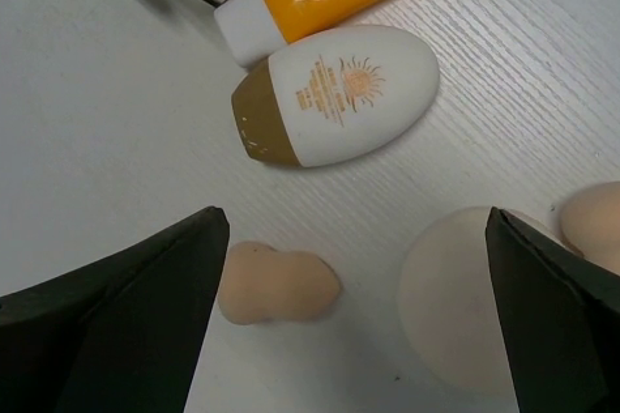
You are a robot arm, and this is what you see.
Question: How far forward is the white oval bottle near (x=329, y=98), measured from the fingertips along where the gripper points in inches?
Answer: 3.5 inches forward.

Question: How far forward is the round pale puff near (x=445, y=293), measured from the fingertips along where the gripper points in inches?
Answer: 1.1 inches forward.

Question: What is the lateral distance, with direction, from the gripper tips to the round pale puff near (x=445, y=293) in inches?
Answer: Best guess: 1.6 inches right.

Question: Exercise: find the lateral displacement from the fingertips to the white oval bottle near (x=329, y=98). Report lengths in inches.
Answer: About 0.6 inches left.

